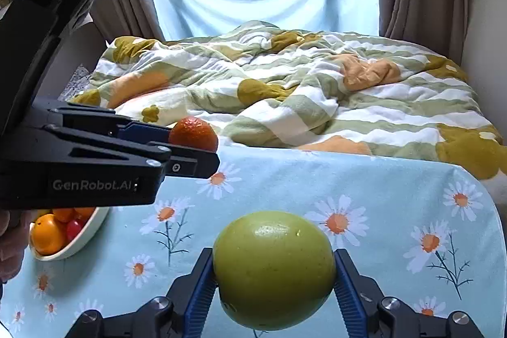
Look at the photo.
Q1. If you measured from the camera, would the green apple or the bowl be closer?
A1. the green apple

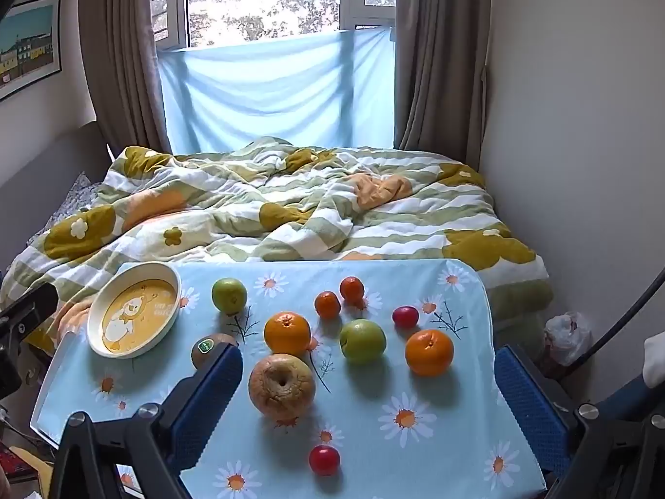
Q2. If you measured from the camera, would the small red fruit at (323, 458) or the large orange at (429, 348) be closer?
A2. the small red fruit

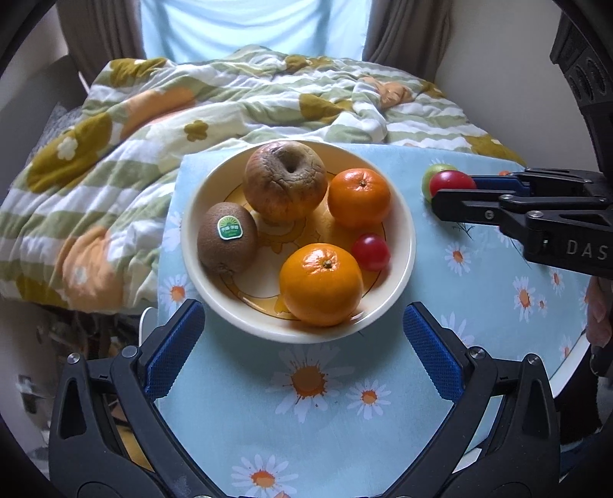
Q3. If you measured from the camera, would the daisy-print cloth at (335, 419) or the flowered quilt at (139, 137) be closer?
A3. the daisy-print cloth

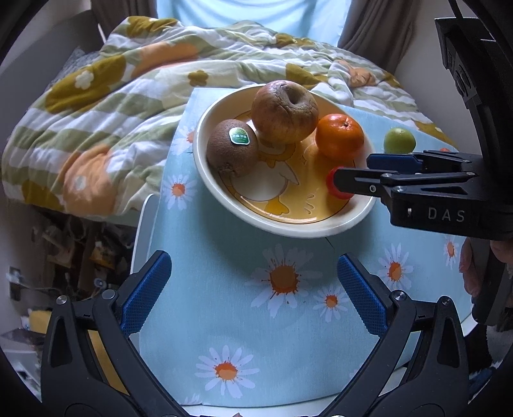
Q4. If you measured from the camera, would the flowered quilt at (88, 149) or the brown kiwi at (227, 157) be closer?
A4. the brown kiwi

